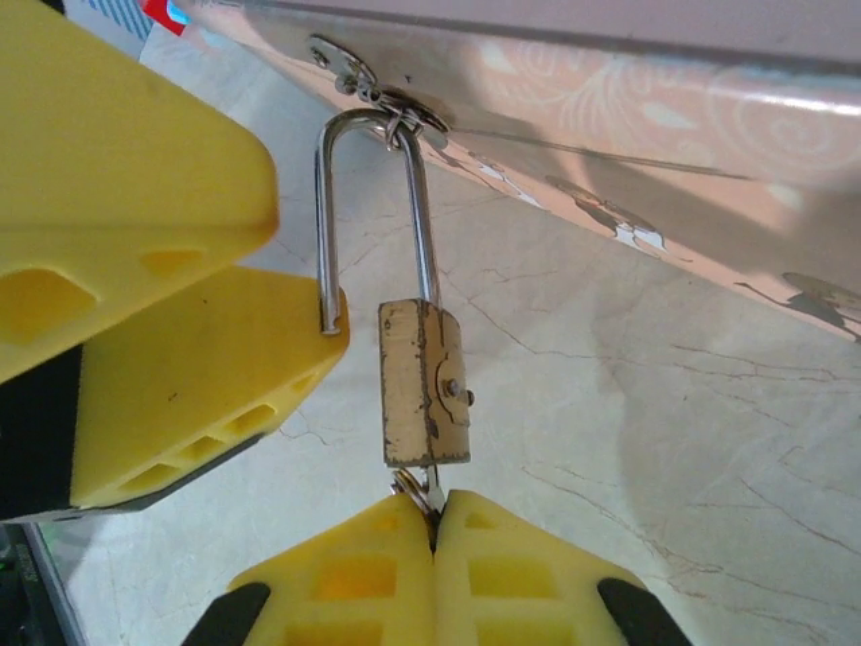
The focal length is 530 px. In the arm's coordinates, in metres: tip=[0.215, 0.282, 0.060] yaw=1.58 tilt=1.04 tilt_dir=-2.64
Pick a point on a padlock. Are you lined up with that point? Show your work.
Padlock: pixel (423, 373)
Spot straight below the gripper: (561, 530)
Gap right in the picture ≈ 0.012 m (measured in the arm's xy plane; from this camera angle, the point appears left of the landing spot)
Gap up in the picture ≈ 0.021 m
Picture right, in the arm's axes = (cos(yaw), sin(yaw)) = (cos(1.58), sin(1.58)) = (-0.009, 1.000)
Picture up, in the arm's axes = (-sin(yaw), cos(yaw)) = (-1.000, -0.009)
Move = gap right * picture right + gap up * picture up = 0.012 * (-0.009, 1.000) + 0.021 * (-1.000, -0.009) = (-0.021, 0.012) m
Goal = tip + move = (0.215, 0.282) + (-0.021, 0.012) = (0.194, 0.294) m
Length of the move = sqrt((-0.021)^2 + 0.012^2) = 0.024 m
Lined up (within 0.02 m)? 0.024 >= 0.02, so no
